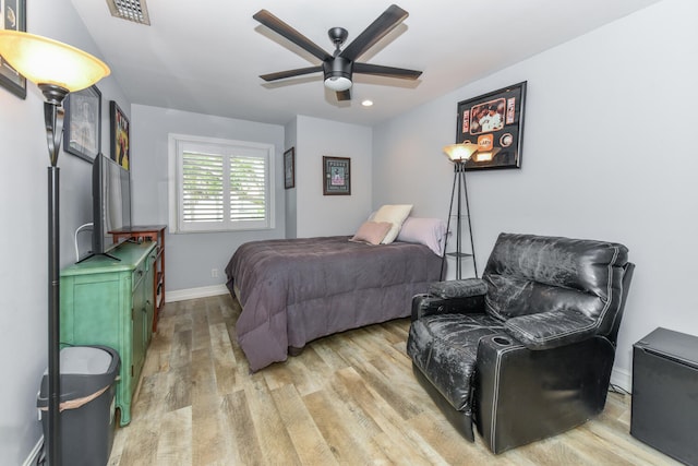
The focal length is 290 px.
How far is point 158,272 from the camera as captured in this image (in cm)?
347

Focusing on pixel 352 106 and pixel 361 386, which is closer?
pixel 361 386

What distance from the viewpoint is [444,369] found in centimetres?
161

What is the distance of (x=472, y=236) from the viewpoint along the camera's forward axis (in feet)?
10.3

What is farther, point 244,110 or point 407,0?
point 244,110

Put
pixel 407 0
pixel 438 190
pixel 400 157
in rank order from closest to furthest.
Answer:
pixel 407 0 < pixel 438 190 < pixel 400 157

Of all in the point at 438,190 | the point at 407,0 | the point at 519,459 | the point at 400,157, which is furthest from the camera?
the point at 400,157

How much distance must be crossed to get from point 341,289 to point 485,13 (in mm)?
2310

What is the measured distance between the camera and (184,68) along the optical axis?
269cm

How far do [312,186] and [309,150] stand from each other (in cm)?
52

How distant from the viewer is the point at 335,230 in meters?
4.50

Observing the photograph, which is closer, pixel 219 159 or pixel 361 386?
pixel 361 386

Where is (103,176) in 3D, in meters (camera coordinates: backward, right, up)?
(-1.79, -1.52, 0.35)

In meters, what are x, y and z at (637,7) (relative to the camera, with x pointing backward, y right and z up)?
(-1.86, 1.85, 1.45)

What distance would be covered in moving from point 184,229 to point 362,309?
276cm

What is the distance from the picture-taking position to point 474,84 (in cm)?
300

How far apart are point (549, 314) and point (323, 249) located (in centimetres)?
202

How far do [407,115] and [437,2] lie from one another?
215 centimetres

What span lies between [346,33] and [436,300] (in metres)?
1.93

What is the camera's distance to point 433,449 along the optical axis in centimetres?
151

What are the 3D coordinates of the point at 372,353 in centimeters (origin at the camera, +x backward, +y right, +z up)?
(-251, 20, -104)

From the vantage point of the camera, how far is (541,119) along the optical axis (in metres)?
2.46

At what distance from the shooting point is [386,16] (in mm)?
1524
